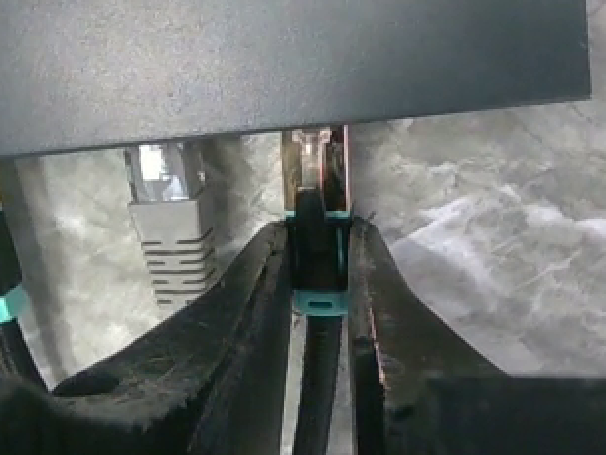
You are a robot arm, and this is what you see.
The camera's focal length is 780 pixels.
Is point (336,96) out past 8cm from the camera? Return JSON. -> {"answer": true}
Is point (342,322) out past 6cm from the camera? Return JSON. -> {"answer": true}
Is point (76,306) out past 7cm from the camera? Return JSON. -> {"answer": true}
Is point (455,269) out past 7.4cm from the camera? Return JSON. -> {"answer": true}
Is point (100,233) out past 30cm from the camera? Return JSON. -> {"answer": false}
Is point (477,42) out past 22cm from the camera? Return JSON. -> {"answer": false}
